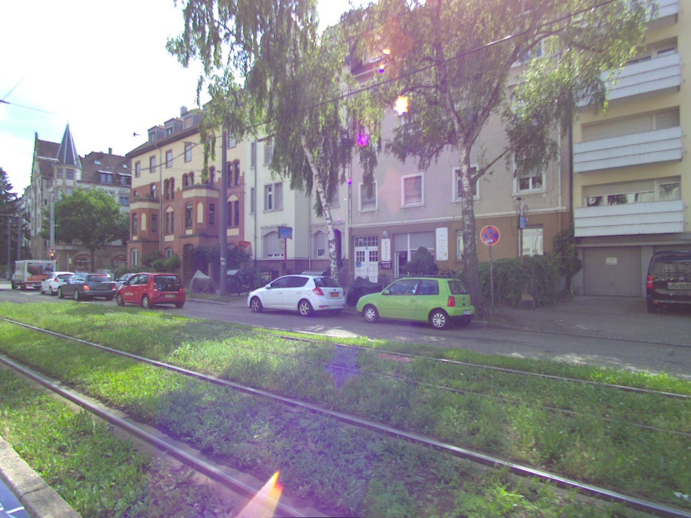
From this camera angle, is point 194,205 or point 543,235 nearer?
point 543,235

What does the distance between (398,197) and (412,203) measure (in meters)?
0.94

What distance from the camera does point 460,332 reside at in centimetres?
1144

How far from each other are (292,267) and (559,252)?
650 inches

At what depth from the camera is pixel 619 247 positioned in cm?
1977

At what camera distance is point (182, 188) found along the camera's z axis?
138ft

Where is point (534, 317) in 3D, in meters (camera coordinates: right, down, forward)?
(5.89, 1.77, 13.81)

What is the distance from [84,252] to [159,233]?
34.7m

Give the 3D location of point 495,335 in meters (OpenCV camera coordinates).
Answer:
(3.77, 1.88, 11.13)

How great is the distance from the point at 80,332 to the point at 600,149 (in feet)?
66.9

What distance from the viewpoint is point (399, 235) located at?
87.2ft

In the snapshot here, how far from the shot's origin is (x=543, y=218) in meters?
21.4

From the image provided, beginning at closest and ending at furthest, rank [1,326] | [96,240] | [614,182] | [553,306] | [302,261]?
1. [1,326]
2. [553,306]
3. [614,182]
4. [302,261]
5. [96,240]

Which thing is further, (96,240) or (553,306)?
(96,240)

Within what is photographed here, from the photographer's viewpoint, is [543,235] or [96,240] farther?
[96,240]

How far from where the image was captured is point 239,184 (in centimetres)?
3997

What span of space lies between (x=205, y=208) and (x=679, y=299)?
3302 cm

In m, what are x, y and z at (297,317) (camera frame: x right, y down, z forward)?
(-1.72, 2.02, 15.20)

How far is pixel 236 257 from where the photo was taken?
27.2 metres

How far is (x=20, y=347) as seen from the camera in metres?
7.78

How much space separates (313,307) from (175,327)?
520 cm

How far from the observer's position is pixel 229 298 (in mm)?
22134

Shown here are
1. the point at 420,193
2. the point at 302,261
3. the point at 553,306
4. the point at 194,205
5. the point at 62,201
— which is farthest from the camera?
the point at 62,201
